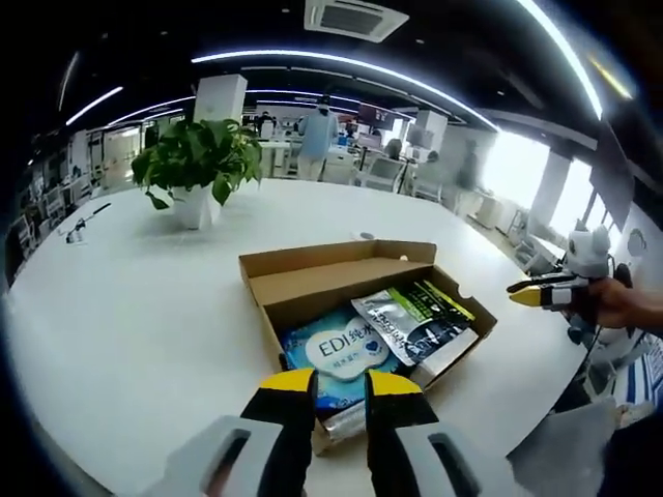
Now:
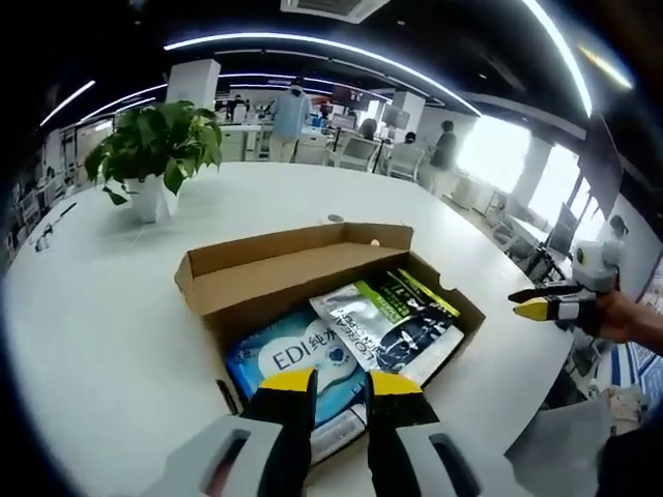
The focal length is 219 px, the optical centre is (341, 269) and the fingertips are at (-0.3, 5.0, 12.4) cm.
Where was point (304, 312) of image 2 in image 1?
[344, 311]
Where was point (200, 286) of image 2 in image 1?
[256, 285]
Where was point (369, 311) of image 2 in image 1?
[399, 311]
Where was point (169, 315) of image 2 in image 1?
[217, 311]
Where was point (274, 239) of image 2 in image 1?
[316, 251]
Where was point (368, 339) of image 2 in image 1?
[399, 333]
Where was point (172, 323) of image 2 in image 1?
[220, 318]
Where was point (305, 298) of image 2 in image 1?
[346, 300]
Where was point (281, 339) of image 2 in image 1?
[325, 331]
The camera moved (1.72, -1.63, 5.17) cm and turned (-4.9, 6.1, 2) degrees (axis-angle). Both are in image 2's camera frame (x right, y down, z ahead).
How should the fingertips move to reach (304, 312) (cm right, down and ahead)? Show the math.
Match in image 1: (344, 311)
Lens distortion: small
Corrected for the turn = (344, 311) rotated by (4.9, -6.1, -2) degrees = (322, 292)
Disparity in y = 292 − 312 = -20 px
Pixels from centre = 292 − 269 = 23 px
Depth = (focal length × move down − pixels from centre × move ahead) / disparity = (219 × (-1.63) − 23 × 5.17) / (-20) = (-356.97 − 118.91) / (-20) = -475.88 / (-20) = 23.8 cm
Right of the camera ≈ -4.2 cm
Down from the camera ≈ 4.8 cm
Offset = (right, down, depth) − fingertips = (-4.2, 4.8, 23.8) − (-0.3, 5.0, 12.4) = (-3.9, -0.2, 11.4) cm
Is that point where the fingertips would close? no
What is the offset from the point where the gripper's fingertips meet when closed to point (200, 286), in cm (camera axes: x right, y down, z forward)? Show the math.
Match in image 1: (256, 285)
Lens distortion: too large to triangulate
Estimated depth ≈ 23.1 cm
Right of the camera ≈ -17.6 cm
Down from the camera ≈ 2.1 cm
Offset = (right, down, depth) − fingertips = (-17.6, 2.1, 23.1) − (-0.3, 5.0, 12.4) = (-17.3, -2.9, 10.7) cm
Is that point where the fingertips would close? no
